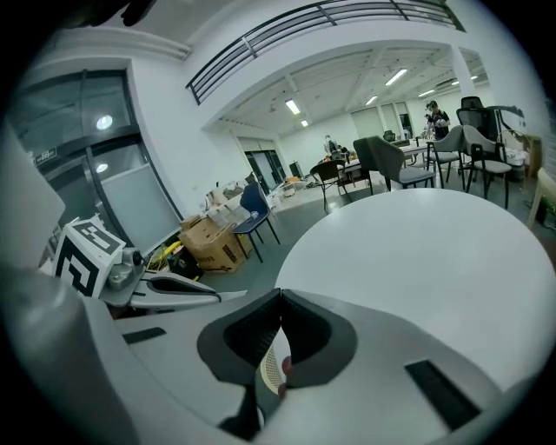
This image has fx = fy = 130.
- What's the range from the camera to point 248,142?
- about 458.3 cm
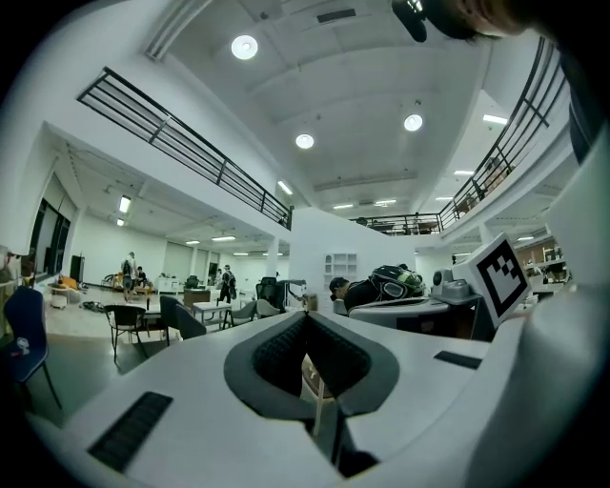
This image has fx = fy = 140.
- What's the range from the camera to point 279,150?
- about 511.3 cm
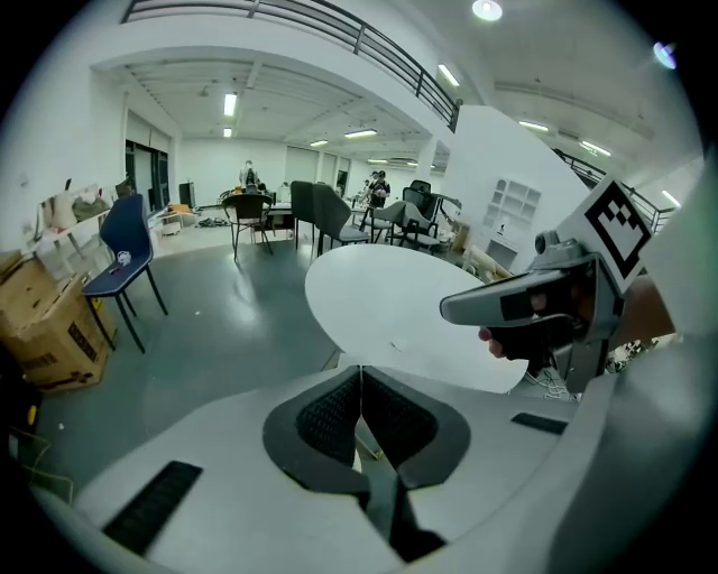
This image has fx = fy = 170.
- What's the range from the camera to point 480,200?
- about 334.2 cm
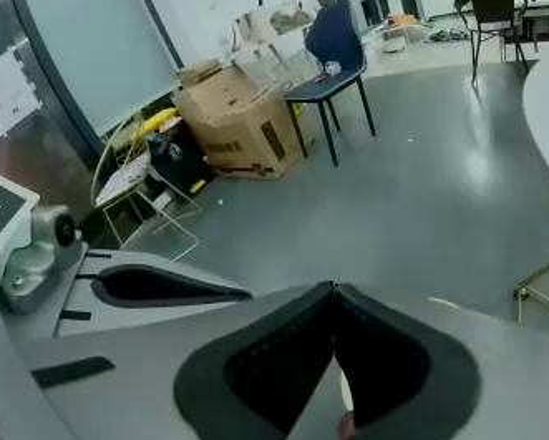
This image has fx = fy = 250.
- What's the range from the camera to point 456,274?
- about 73.4 cm
